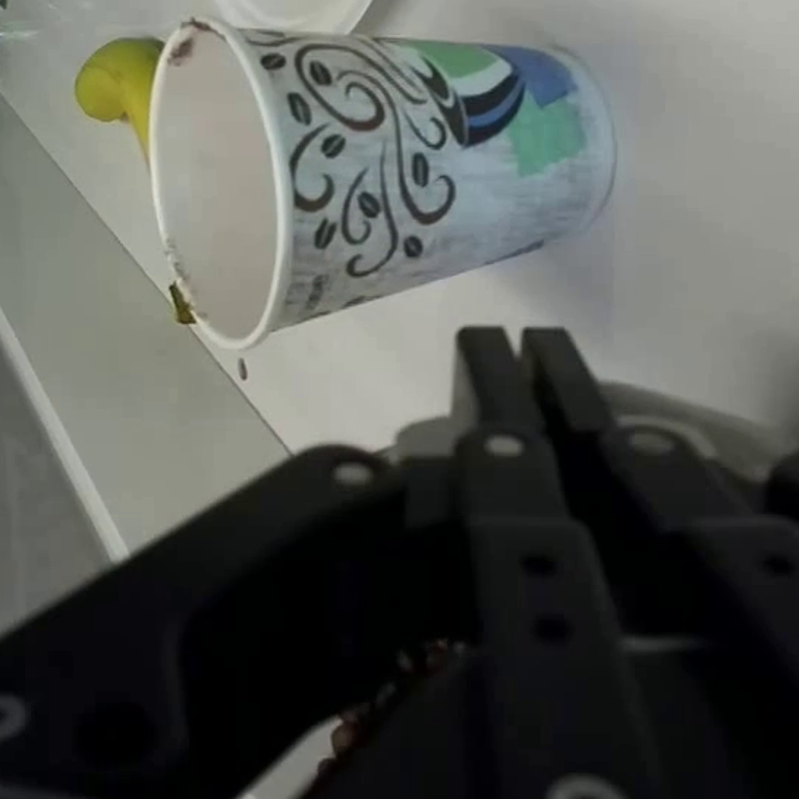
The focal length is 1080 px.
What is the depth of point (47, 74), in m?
0.827
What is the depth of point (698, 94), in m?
0.280
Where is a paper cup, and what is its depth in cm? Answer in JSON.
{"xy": [368, 161], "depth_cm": 25.4}
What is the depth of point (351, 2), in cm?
38.7
